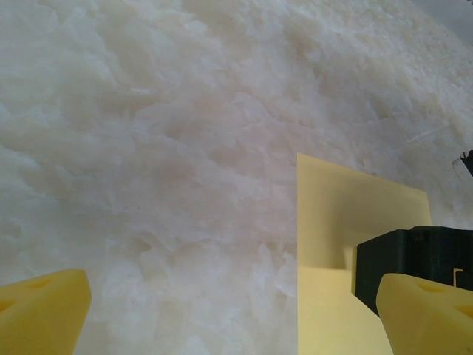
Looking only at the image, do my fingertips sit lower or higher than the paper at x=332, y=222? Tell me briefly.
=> In the image, the fingertips appear lower than the paper at x=332, y=222.
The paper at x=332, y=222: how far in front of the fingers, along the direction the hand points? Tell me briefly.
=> Estimated 14.5 cm.
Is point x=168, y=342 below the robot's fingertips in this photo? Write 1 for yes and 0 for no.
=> 1.
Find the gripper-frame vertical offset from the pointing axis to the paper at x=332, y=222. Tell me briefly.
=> The gripper should go 7.4 cm down.
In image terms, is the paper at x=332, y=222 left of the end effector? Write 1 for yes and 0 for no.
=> 0
